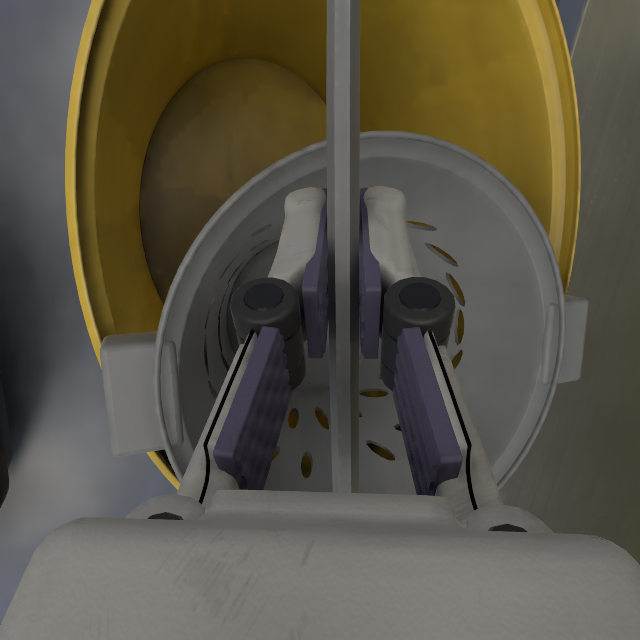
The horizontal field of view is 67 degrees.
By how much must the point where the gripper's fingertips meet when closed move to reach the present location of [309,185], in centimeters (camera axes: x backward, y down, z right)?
(-9.6, -4.5, -1.2)

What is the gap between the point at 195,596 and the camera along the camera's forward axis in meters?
0.051

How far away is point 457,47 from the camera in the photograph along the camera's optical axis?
312 mm

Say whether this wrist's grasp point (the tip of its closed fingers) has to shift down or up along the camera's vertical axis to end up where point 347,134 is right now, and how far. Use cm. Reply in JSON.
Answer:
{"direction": "up", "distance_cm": 2.5}

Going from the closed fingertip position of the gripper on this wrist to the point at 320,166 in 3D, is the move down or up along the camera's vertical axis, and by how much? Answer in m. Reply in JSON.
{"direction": "up", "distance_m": 0.048}

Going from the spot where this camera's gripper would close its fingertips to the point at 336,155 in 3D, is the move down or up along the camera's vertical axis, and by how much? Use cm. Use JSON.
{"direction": "up", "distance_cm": 2.0}

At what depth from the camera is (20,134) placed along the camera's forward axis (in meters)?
0.409

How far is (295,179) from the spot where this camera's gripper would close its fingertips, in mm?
87

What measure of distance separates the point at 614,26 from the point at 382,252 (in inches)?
14.41

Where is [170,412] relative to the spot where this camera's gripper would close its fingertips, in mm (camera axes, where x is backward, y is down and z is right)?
(-74, 59, -72)

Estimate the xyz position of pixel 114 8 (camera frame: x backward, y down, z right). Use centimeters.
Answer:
(-19.9, -12.9, -8.5)

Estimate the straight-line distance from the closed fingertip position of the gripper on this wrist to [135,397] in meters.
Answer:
0.120

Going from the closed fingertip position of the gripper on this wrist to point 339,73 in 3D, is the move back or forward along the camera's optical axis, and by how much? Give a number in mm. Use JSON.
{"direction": "back", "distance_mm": 22}

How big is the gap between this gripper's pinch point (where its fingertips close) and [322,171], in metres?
0.095

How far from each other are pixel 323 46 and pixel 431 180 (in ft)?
0.757

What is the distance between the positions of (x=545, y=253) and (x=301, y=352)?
19.9cm

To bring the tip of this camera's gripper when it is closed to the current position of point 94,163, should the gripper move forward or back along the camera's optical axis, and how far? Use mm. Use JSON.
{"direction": "forward", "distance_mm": 74}

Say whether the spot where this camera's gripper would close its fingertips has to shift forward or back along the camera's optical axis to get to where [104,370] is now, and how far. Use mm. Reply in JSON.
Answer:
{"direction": "forward", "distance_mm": 62}

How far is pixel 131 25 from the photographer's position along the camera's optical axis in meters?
0.219

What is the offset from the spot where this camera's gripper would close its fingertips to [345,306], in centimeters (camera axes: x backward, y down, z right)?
(1.3, 1.6, 0.0)
